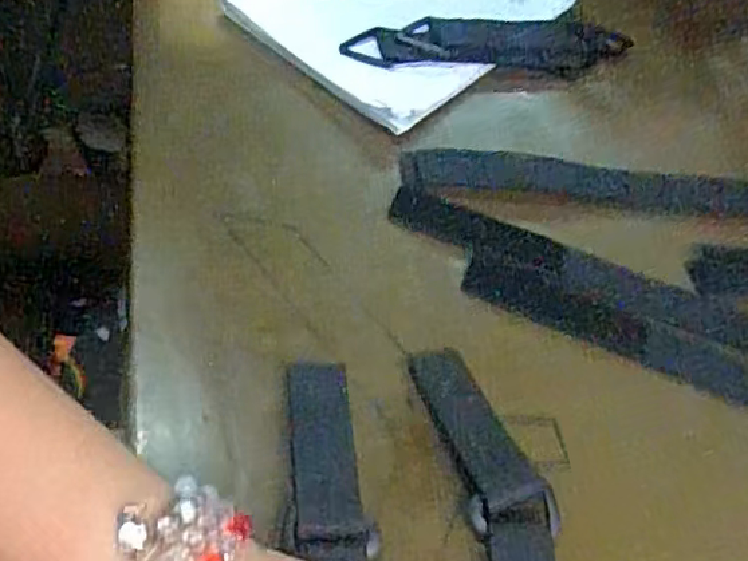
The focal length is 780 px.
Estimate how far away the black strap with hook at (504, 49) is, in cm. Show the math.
Edges: (355, 36), (625, 52)
Physical size ≈ 16.9 cm
Size in the image = √((625 − 355)² + (52 − 36)²) = 270 px
Distance from the camera = focal length × physical size / size in the image = 780 × 16.9 / 270 = 48.8 cm
